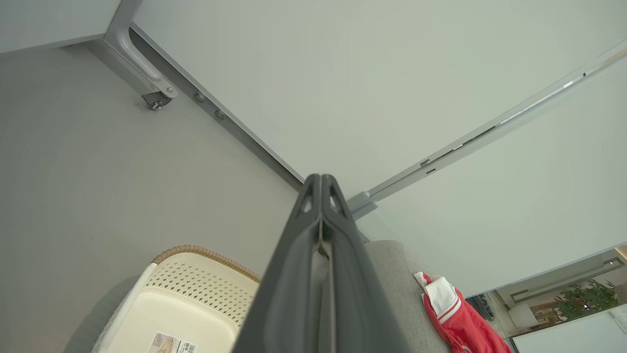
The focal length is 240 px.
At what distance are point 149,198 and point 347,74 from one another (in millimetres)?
613

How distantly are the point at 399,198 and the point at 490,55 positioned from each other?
56.5 centimetres

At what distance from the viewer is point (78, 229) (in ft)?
1.35

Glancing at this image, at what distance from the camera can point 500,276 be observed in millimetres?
1239

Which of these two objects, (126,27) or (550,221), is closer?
(126,27)

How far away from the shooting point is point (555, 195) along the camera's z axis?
0.92 metres

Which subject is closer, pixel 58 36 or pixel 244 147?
pixel 58 36

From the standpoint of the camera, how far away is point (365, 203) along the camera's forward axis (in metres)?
1.00

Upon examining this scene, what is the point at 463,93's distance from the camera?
2.380 feet

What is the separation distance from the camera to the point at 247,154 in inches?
34.98

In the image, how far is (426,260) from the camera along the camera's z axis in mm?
1202

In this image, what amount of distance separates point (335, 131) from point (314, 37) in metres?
0.29

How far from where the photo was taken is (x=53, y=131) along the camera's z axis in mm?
455

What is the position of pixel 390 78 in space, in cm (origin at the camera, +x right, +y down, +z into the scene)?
(22.4, -26.6, 71.4)

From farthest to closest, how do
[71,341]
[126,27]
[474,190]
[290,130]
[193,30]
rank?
1. [474,190]
2. [290,130]
3. [193,30]
4. [126,27]
5. [71,341]

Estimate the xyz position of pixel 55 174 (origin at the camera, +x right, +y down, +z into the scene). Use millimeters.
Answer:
(-486, 12, 425)

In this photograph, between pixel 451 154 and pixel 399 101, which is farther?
pixel 451 154

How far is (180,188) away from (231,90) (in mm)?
346

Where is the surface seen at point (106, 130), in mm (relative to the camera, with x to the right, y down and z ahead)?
(-485, -88, 540)

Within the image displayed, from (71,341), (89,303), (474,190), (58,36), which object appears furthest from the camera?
(474,190)

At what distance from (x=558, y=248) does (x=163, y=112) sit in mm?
1749

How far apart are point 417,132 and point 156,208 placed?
788 mm

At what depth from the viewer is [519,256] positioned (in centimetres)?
114.3
